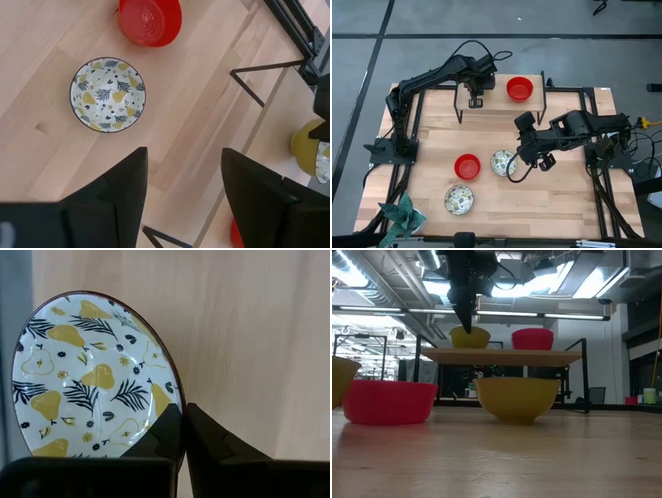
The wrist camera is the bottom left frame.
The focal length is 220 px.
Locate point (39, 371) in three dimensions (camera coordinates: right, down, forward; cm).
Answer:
(-8.9, -0.2, 15.5)

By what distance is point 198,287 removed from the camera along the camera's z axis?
0.939 ft

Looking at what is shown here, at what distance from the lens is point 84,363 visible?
16.4 cm

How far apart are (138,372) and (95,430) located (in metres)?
0.056

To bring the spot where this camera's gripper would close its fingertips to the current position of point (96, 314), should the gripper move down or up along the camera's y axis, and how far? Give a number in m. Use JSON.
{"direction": "up", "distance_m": 0.057}

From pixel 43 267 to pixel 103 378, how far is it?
0.928 feet

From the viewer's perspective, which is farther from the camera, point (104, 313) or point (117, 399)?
point (117, 399)

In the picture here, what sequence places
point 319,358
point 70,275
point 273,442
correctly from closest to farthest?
point 319,358 → point 273,442 → point 70,275

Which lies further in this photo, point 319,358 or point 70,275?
point 70,275

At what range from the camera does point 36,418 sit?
15.4 cm

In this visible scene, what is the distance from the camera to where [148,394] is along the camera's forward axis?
14.9cm

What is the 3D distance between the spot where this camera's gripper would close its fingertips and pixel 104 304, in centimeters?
7.7

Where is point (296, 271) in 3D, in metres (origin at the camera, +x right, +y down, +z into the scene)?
(0.150, -0.117, 0.257)

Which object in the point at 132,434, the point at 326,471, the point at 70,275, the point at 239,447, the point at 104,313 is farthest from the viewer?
the point at 70,275

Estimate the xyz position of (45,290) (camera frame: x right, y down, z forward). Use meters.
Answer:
(-0.189, -0.131, 0.345)

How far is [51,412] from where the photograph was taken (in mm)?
159

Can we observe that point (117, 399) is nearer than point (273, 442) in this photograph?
Yes

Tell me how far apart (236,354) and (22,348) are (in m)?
0.233

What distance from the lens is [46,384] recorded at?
15.8 centimetres

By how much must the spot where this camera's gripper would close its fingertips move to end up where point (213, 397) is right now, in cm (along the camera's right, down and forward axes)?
(5.8, 1.1, 19.1)

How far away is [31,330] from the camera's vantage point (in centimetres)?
14.3

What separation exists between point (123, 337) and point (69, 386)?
0.058 meters

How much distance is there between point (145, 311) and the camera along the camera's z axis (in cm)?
30.8

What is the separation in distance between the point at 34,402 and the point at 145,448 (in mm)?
127

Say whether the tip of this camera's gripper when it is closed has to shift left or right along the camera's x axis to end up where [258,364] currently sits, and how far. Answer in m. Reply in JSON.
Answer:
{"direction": "right", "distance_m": 0.110}

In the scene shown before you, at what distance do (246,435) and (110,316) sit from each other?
24.5 centimetres

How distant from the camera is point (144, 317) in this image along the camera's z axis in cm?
30.9
